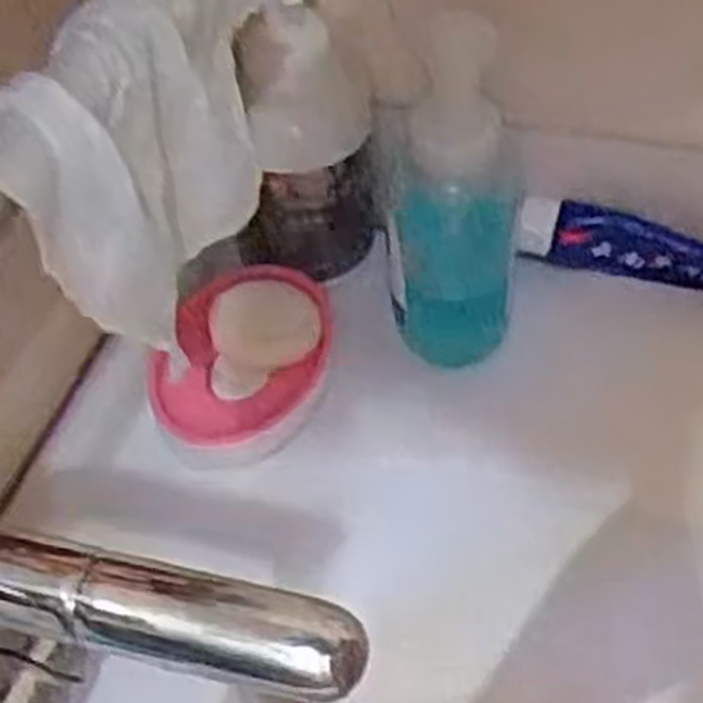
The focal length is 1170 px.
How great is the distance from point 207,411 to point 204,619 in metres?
0.336

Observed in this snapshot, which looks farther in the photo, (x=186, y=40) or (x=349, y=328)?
(x=349, y=328)

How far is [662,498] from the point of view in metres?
0.586

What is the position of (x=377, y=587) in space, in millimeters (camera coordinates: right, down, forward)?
(13, 122, 596)

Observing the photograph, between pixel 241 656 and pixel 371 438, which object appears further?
pixel 371 438

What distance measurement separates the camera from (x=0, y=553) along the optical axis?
0.273 meters

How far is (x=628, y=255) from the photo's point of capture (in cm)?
65.3

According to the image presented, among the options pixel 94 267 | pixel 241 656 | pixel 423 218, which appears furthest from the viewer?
pixel 423 218

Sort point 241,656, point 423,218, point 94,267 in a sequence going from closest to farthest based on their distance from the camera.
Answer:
point 241,656 < point 94,267 < point 423,218

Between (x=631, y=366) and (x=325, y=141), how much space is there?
0.203m

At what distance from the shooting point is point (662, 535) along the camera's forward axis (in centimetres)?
58.6

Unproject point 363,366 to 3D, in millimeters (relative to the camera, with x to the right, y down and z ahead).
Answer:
(7, 8, 628)

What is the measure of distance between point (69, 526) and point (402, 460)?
6.67 inches

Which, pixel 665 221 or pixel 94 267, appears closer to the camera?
pixel 94 267

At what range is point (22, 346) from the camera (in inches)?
20.75

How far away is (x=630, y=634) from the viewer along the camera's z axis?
0.595 metres

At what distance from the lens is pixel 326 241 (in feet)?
2.075

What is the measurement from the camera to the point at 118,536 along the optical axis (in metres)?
0.575

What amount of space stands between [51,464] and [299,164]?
192 millimetres

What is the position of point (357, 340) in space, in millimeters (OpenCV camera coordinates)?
(3, -6, 636)

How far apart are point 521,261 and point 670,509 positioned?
0.543 feet

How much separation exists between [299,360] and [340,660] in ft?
1.208

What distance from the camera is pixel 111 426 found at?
0.570m
